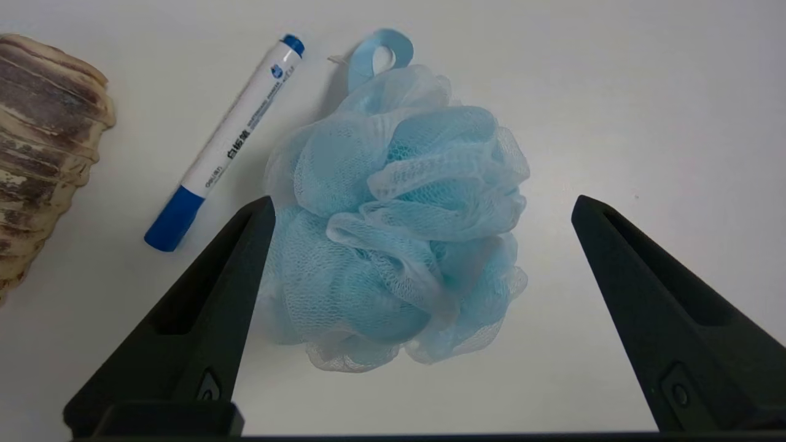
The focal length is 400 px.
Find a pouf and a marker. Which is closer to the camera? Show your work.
Pouf: at (393, 215), depth ≈ 14.5 cm
Marker: at (224, 143), depth ≈ 24.6 cm
Comparison: 14.5 < 24.6
Closer to the camera: pouf
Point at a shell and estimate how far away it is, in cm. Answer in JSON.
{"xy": [43, 140], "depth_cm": 20.5}
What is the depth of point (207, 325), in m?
0.076
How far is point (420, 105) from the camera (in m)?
0.159
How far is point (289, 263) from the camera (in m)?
0.152
